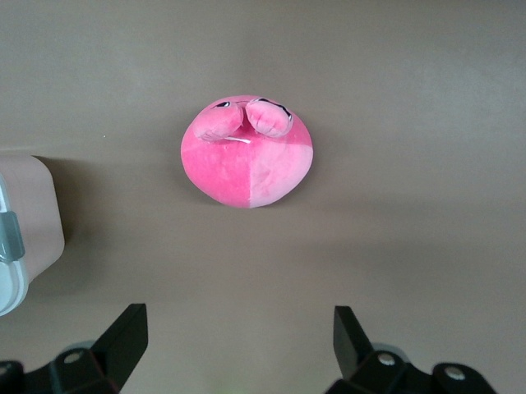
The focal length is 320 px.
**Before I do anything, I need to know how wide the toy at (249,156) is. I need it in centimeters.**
Probably around 16.2 centimeters.

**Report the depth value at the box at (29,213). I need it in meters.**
Estimated at 0.423 meters.

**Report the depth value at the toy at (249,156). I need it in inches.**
About 15.4 inches from the camera.

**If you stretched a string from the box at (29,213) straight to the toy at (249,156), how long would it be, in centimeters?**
I get 30.8 centimeters.

